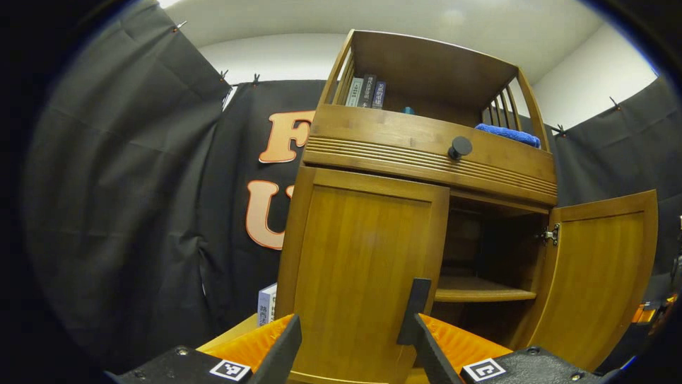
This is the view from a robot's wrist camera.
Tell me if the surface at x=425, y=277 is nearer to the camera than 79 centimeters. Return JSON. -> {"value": true}
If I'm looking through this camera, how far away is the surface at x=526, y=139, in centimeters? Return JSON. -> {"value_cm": 39}
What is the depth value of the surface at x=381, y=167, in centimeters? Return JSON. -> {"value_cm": 39}
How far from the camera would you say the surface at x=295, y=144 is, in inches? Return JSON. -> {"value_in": 39}
